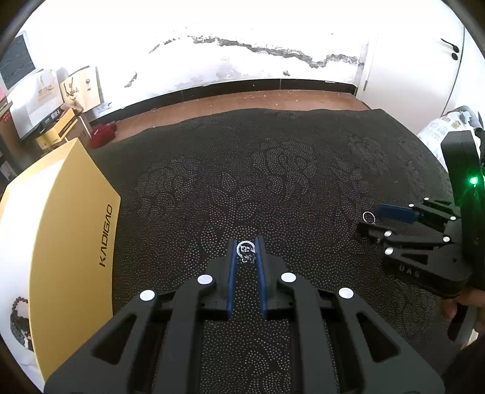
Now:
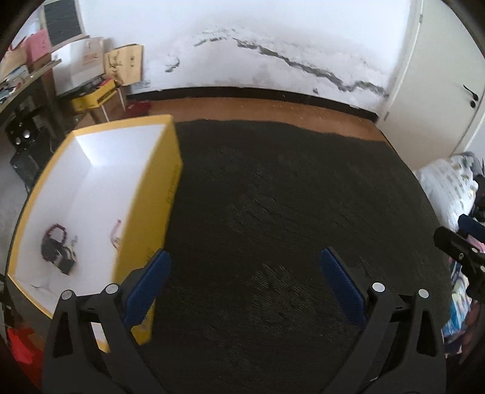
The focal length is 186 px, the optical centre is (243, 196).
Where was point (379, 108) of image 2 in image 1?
[357, 79]
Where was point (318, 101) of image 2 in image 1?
[291, 84]
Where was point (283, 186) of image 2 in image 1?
[267, 199]
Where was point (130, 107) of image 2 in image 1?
[95, 133]
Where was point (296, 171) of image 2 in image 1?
[282, 172]
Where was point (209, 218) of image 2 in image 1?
[162, 276]
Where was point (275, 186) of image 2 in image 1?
[253, 204]
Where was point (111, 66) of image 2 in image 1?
[68, 95]
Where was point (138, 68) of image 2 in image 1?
[96, 90]
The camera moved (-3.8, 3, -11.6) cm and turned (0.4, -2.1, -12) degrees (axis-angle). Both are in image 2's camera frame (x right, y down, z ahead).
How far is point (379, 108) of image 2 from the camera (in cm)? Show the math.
Match in image 1: (357, 79)
Lens distortion: too large to triangulate
Depth ≈ 135.8 cm
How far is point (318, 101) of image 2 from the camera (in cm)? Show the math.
Match in image 1: (291, 84)
Lens distortion: too large to triangulate
Depth ≈ 143.4 cm
